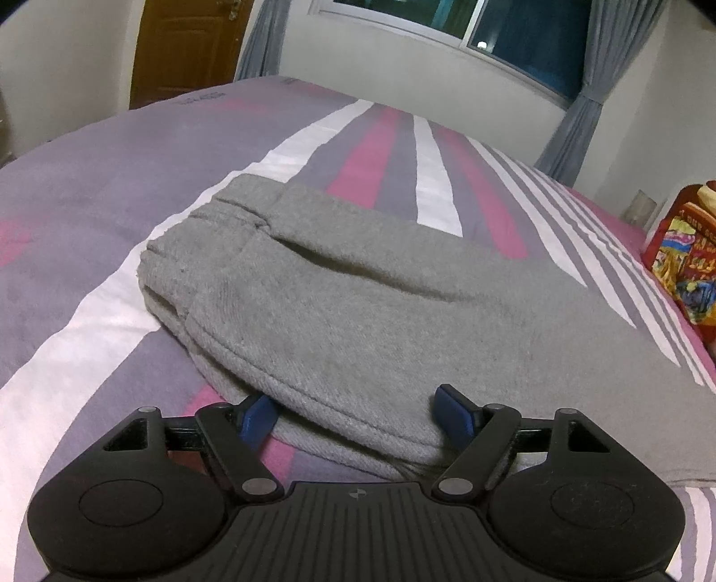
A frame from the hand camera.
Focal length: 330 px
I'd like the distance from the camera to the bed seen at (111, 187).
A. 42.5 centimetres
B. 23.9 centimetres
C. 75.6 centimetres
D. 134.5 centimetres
B
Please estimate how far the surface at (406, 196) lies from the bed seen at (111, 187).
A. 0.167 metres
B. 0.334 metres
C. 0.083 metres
B
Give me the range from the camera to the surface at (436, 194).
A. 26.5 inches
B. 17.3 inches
B
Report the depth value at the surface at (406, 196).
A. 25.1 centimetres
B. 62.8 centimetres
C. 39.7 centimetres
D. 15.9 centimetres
C
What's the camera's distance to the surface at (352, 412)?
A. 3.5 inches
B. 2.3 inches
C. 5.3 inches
C
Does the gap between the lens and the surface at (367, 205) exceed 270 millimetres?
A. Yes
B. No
A
